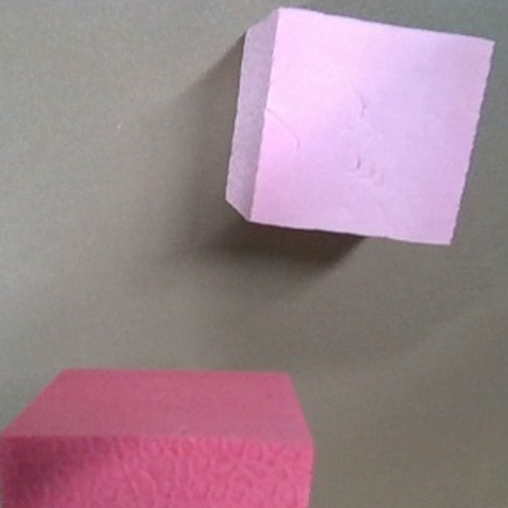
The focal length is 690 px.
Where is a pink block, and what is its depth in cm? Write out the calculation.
Pixel: (357, 112)
Opposite edges: (339, 231), (372, 23)
Size in the image = sqrt((372 - 339)^2 + (231 - 23)^2) = 211 px
Physical size: about 5.8 cm
Depth = focal length * physical size / size in the image = 690 * 5.8 / 211 = 19.0 cm
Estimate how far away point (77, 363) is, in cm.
27.1
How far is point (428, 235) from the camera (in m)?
0.21
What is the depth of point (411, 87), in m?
0.20
